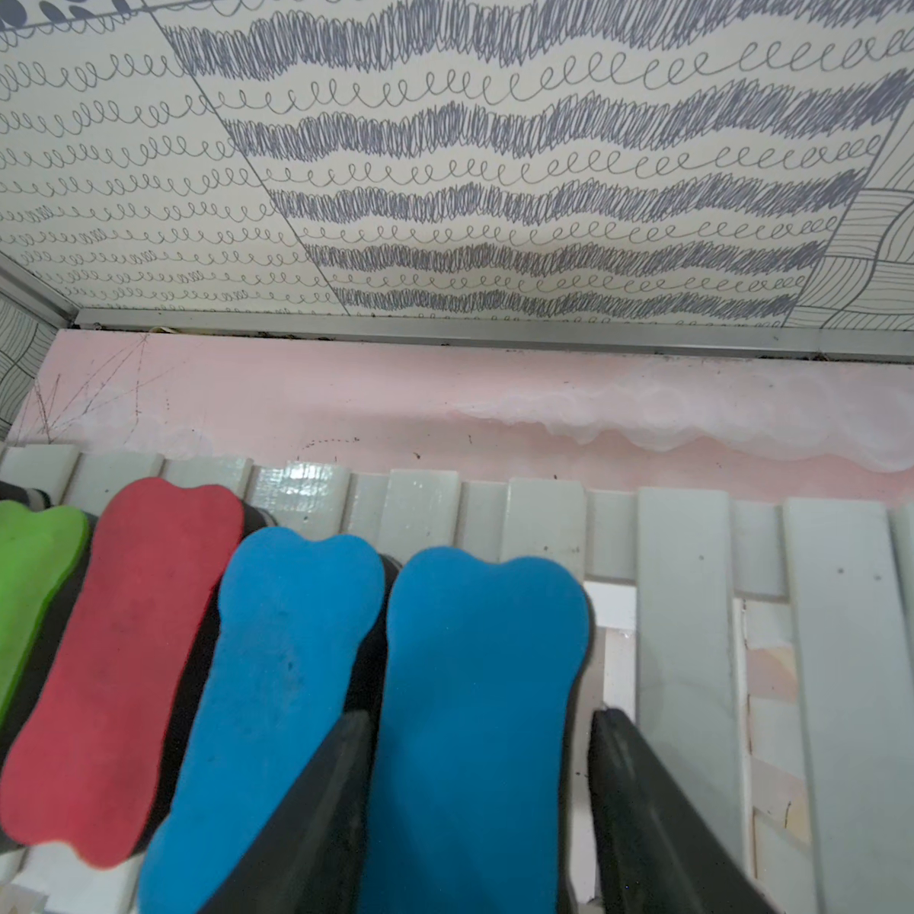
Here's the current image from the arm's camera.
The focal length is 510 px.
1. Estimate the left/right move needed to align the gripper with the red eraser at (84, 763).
Should be 7.9 cm left.
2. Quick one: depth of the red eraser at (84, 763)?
Around 10.3 cm.
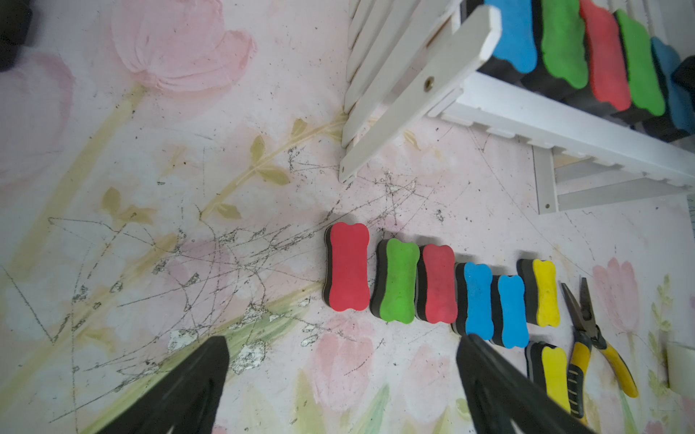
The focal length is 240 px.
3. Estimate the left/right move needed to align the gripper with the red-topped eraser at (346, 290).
Should be 0.3 cm right.
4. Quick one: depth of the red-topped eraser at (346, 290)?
Around 21.0 cm.
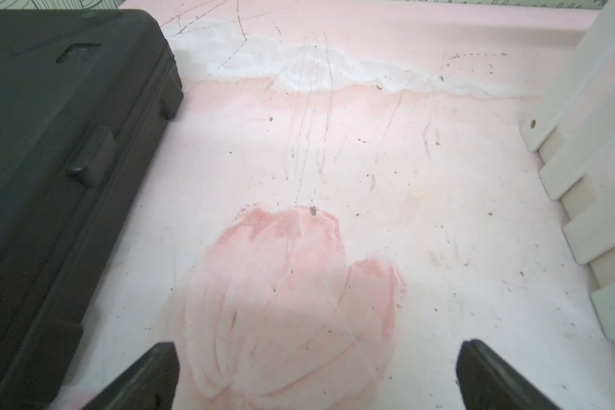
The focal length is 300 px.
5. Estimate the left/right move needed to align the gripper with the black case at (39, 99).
Should be 13.7 cm left.
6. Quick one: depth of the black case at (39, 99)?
Around 14.6 cm.
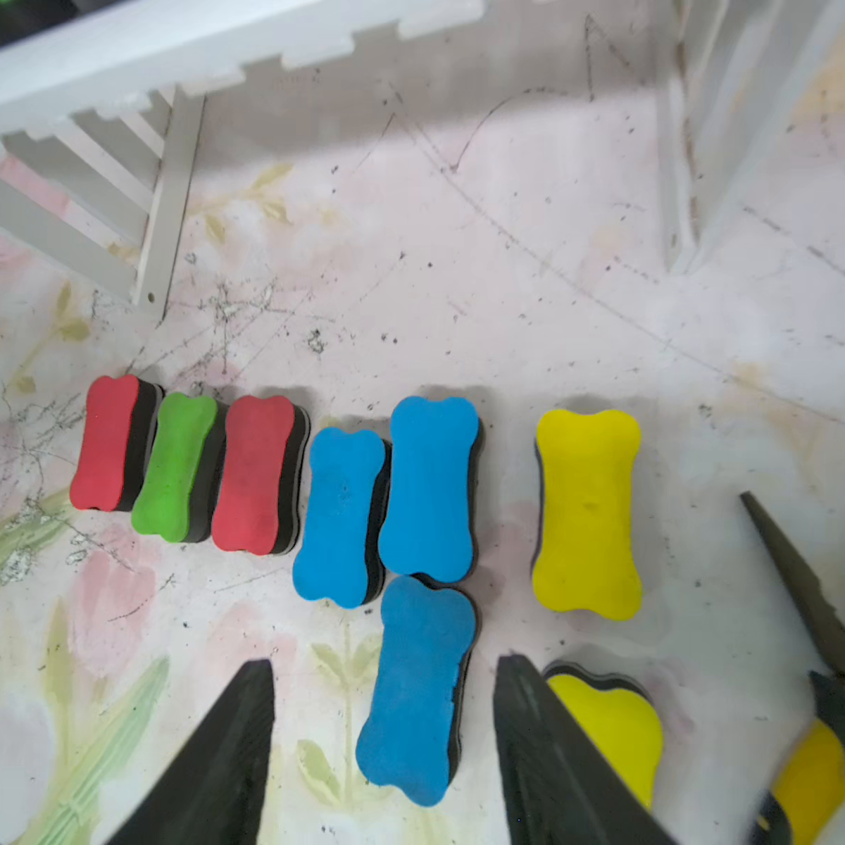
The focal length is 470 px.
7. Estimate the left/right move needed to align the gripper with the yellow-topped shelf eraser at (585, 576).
Should be 7.3 cm right.
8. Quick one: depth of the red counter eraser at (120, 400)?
Around 26.5 cm.
